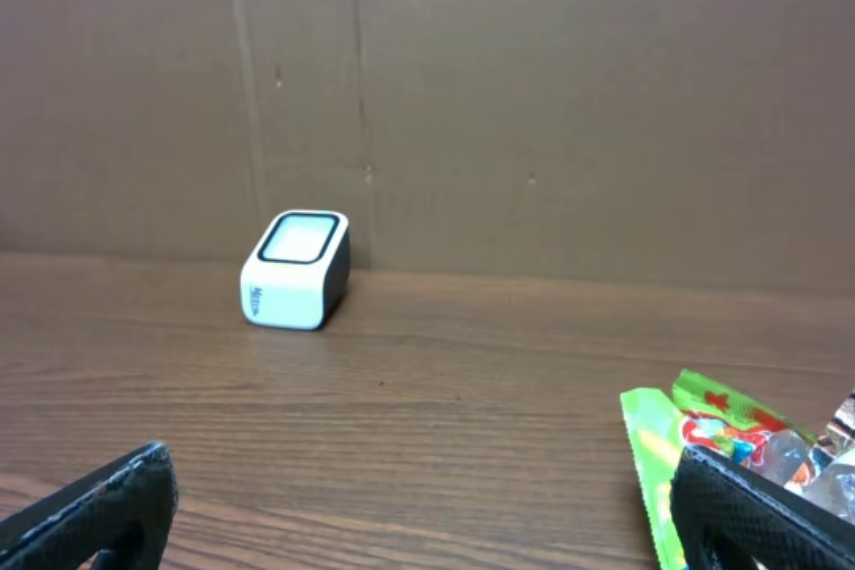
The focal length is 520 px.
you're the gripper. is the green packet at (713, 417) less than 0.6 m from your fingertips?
Yes.
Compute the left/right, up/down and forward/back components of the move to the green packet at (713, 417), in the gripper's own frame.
Right: 0.181 m, down: 0.137 m and forward: 0.185 m.
